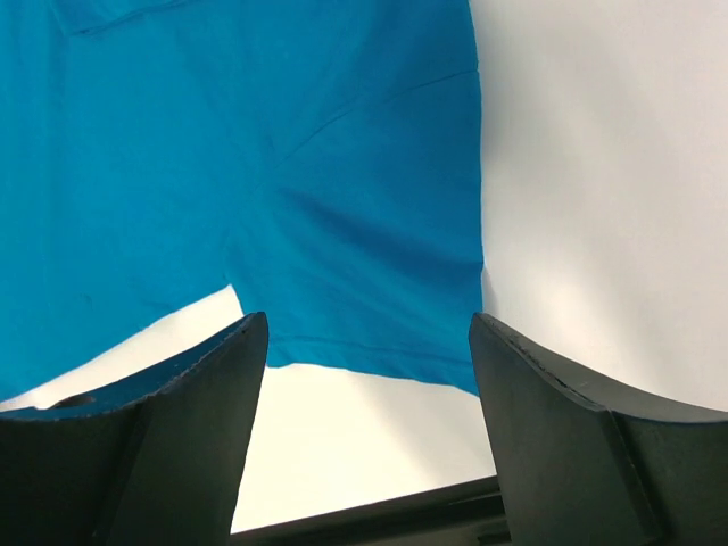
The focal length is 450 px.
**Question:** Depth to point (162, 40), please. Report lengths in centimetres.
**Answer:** 28.3 cm

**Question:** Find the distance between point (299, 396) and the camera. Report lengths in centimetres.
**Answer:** 35.5 cm

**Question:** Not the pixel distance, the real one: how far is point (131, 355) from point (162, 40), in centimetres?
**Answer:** 28.7 cm

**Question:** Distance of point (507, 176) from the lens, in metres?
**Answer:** 0.241 m

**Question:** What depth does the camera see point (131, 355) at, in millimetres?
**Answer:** 417 mm

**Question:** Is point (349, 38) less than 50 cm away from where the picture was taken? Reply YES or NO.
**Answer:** YES

